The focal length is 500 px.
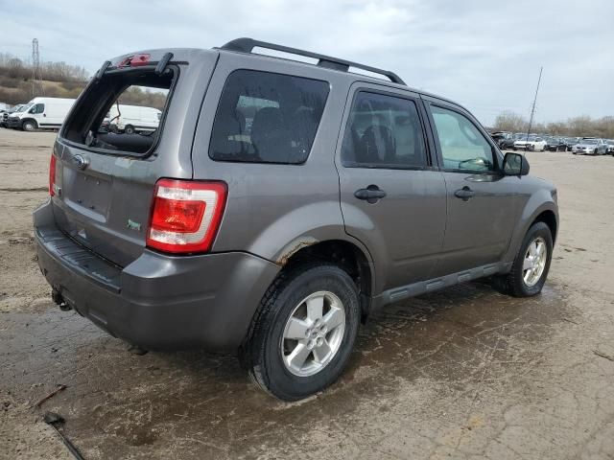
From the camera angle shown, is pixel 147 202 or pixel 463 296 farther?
pixel 463 296

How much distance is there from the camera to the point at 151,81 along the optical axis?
3213 millimetres

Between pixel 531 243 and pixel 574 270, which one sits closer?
pixel 531 243

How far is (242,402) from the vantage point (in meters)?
2.84

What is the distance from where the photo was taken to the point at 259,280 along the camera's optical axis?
97.8 inches

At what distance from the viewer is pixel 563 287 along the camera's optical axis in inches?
215

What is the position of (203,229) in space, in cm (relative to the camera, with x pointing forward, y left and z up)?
(231, 47, 0)

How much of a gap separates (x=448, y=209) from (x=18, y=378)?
296 cm

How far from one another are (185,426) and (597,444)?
212 cm

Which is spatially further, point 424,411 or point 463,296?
point 463,296

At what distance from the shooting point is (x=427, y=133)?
3549mm

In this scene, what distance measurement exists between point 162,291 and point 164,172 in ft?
1.78

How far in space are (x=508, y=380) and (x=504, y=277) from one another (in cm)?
181

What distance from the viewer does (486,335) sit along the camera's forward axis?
13.1 feet

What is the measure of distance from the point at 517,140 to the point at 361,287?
54.3 meters

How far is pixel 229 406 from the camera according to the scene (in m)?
2.78

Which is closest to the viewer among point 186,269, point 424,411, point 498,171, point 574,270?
point 186,269

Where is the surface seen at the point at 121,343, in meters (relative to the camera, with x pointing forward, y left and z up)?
(3.48, 1.28, -0.78)

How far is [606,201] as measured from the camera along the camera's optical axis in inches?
531

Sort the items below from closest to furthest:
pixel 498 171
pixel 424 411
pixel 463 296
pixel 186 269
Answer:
1. pixel 186 269
2. pixel 424 411
3. pixel 498 171
4. pixel 463 296

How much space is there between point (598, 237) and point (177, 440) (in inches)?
321

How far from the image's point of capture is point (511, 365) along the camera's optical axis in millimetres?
3471

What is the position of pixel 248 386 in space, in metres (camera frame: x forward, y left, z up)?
(3.02, 0.35, -0.94)
